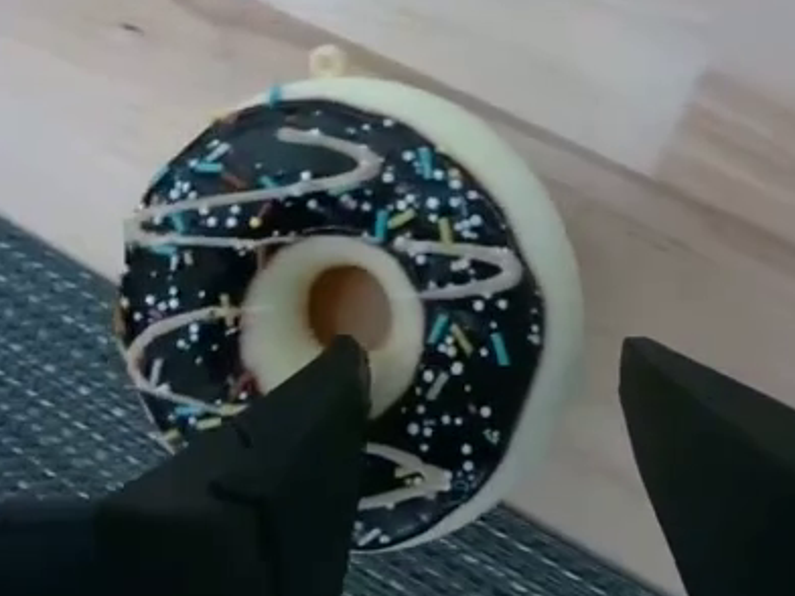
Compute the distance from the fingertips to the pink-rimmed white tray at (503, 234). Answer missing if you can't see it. missing
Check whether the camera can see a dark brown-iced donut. yes
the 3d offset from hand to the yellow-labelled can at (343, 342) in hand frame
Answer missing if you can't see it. missing
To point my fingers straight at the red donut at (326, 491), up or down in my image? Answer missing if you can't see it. missing
